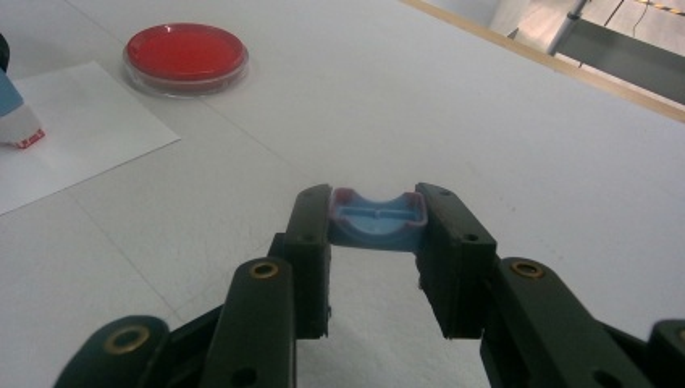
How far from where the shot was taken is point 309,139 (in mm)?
217

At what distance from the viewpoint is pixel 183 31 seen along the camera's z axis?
257 mm

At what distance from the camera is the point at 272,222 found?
0.561 ft

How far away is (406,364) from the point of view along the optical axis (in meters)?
0.136

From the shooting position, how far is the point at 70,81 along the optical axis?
0.219 m

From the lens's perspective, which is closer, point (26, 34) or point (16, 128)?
point (16, 128)

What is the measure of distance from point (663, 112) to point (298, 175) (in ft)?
1.353

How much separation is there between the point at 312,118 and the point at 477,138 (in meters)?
0.117

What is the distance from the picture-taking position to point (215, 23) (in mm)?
304

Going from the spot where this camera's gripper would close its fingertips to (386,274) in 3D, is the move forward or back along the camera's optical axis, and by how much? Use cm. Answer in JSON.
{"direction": "forward", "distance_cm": 4.9}

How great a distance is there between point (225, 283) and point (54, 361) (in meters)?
0.060

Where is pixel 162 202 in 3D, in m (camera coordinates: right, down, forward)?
(-0.087, 0.005, 0.169)

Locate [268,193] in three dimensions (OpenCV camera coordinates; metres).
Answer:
(-0.038, 0.000, 0.184)

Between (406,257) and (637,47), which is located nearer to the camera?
(406,257)

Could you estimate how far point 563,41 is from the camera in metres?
1.391

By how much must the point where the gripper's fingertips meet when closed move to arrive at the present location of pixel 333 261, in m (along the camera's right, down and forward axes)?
(-0.013, 0.025, 0.050)

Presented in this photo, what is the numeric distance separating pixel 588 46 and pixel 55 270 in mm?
1732

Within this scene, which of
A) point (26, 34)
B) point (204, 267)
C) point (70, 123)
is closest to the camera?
point (204, 267)

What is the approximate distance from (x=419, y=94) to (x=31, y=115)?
0.793 feet

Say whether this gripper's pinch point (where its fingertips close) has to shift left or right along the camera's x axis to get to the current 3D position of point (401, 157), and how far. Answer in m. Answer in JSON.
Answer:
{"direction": "right", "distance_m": 0.028}

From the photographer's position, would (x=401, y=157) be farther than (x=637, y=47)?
No

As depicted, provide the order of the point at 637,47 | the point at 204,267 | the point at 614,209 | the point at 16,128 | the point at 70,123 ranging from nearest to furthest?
1. the point at 204,267
2. the point at 16,128
3. the point at 70,123
4. the point at 614,209
5. the point at 637,47

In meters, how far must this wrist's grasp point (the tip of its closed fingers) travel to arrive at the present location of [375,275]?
0.058

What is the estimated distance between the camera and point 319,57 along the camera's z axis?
0.953 ft

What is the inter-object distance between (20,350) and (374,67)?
273 mm

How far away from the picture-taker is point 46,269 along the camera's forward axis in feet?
0.454

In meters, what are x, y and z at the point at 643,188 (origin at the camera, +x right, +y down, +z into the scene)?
(0.207, -0.003, 0.239)
